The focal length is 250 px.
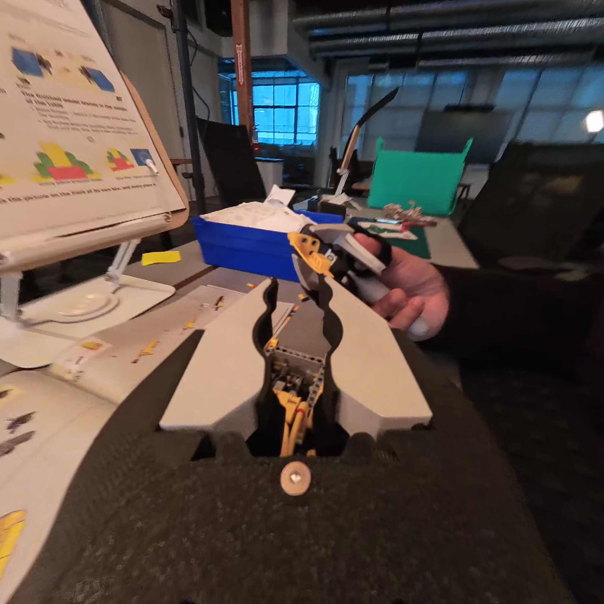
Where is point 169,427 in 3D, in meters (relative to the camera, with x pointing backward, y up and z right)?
(-0.062, -0.031, -0.033)

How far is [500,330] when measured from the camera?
11.41 inches

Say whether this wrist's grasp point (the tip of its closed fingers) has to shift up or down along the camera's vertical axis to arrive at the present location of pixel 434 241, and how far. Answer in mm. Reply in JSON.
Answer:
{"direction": "up", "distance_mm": 190}

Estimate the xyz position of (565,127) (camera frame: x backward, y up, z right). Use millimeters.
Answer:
(-4749, 3275, 4944)

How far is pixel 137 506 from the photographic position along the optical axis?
0.150 ft

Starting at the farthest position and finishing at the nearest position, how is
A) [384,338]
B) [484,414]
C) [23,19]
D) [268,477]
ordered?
[23,19] > [484,414] > [384,338] > [268,477]

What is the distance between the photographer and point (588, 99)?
14.728ft

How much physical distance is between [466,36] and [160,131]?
5.109 meters

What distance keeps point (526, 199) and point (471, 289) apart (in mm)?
1051

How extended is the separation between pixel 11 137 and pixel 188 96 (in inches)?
18.24

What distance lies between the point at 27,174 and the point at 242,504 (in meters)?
0.388

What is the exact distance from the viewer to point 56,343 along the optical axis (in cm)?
32.6

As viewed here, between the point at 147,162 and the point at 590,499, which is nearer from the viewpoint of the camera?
the point at 590,499

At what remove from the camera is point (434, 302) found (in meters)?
0.272

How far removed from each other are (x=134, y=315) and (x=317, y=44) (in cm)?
680.2

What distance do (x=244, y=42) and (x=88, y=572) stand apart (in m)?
4.963

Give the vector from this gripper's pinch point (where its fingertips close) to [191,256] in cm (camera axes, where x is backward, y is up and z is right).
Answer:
(-46.8, 9.7, -27.0)

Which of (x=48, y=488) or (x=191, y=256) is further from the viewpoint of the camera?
(x=191, y=256)

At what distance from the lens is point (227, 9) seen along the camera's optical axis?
4146mm

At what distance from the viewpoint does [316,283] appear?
232mm

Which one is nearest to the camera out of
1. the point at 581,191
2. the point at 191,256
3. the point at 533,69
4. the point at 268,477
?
the point at 268,477

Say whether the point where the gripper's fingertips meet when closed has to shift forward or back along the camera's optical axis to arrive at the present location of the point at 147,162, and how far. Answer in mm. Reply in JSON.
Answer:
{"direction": "forward", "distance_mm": 225}

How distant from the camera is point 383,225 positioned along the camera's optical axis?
0.973 metres

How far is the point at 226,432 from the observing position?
6.3cm

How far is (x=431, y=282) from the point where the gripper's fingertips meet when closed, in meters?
0.188

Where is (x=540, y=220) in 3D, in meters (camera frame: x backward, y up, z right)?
(-0.929, 0.297, 0.873)

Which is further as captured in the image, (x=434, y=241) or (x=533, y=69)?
(x=533, y=69)
